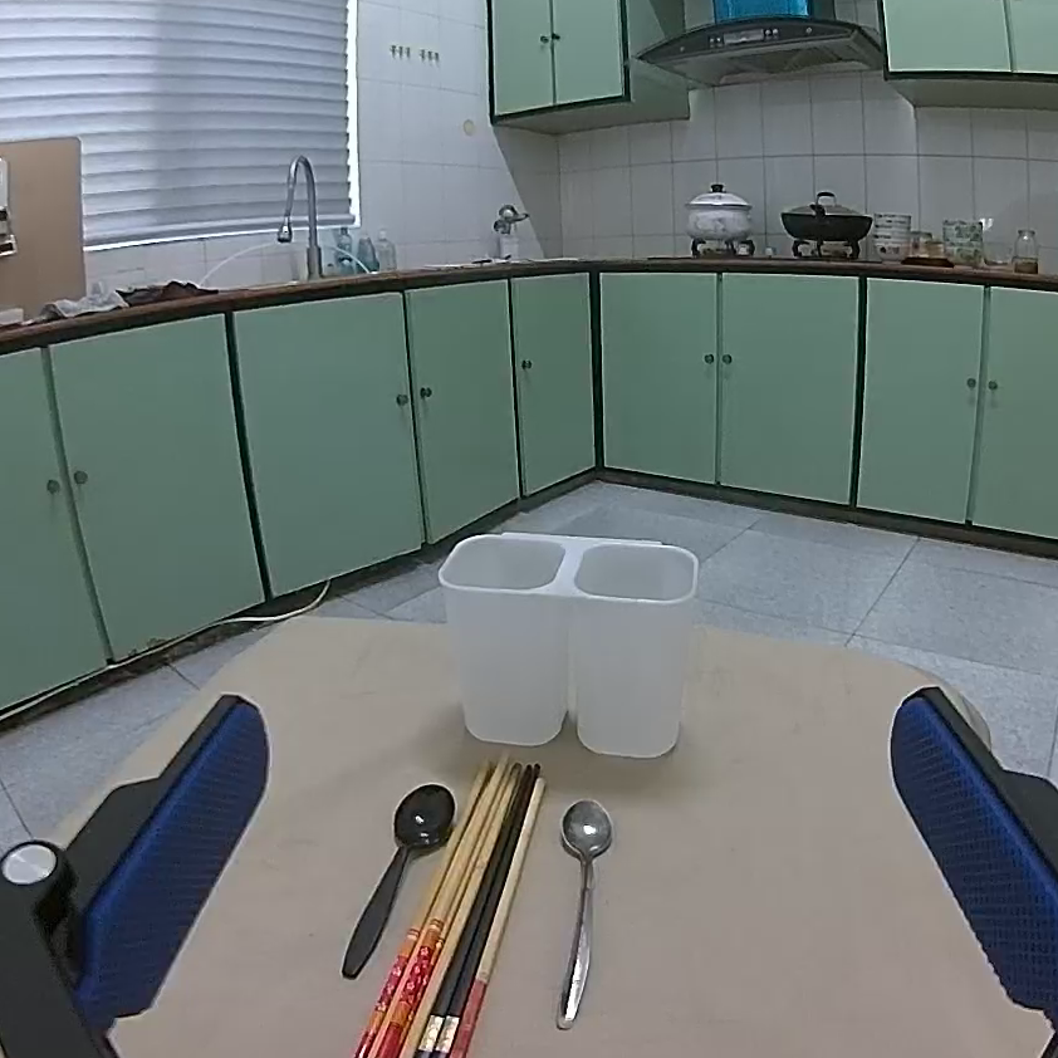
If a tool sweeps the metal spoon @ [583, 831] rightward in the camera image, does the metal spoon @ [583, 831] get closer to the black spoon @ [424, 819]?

No.

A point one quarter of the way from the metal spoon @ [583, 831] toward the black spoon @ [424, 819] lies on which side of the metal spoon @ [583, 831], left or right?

Left.

